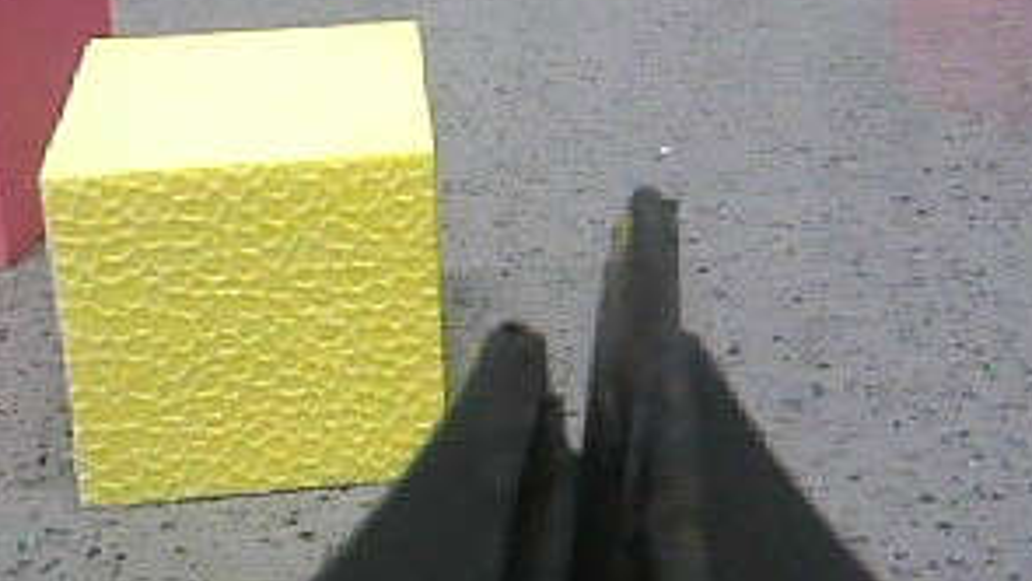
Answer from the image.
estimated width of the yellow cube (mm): 59
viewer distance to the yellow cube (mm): 265
